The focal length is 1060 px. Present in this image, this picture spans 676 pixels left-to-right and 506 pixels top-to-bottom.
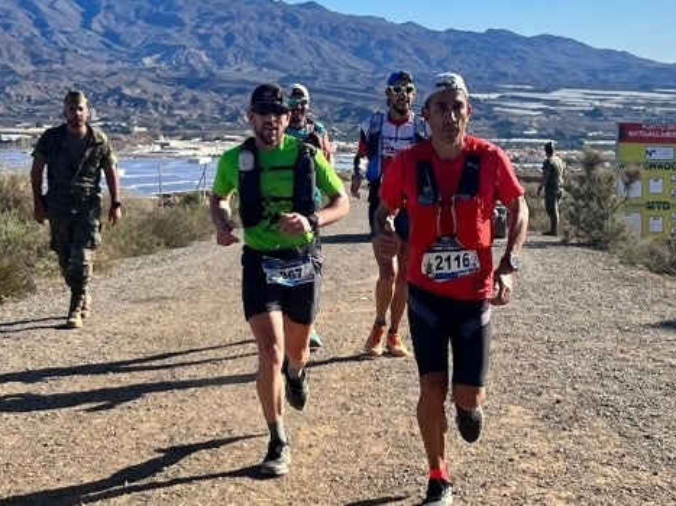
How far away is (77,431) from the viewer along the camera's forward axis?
6.34m

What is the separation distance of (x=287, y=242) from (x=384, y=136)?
2568 mm

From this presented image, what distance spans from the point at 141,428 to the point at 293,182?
1822 millimetres

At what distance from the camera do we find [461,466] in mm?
5736

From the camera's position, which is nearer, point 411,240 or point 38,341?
point 411,240

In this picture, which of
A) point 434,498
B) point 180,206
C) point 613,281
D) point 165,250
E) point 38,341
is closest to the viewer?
point 434,498

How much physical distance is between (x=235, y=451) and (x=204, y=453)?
6.7 inches

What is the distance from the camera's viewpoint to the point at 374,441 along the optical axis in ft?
20.3

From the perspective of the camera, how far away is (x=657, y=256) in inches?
678

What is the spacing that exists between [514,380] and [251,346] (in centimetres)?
234

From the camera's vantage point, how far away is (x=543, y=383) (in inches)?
298

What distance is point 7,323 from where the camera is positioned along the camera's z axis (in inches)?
384

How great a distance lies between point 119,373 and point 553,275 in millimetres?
7735

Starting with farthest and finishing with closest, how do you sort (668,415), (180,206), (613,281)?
(180,206), (613,281), (668,415)

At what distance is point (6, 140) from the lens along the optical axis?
6433cm

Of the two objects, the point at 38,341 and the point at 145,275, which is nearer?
the point at 38,341

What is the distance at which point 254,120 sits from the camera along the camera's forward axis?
5747 millimetres

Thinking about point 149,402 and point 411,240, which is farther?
point 149,402

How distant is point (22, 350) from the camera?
8.55 m

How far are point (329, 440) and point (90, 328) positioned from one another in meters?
3.98

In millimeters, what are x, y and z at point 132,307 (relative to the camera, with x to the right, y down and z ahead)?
(-2106, 556, 10858)

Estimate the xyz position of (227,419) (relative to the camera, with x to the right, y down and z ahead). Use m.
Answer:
(-0.68, 1.04, 6.57)

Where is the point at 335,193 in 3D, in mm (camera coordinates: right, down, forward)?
(-16, -341, 6004)
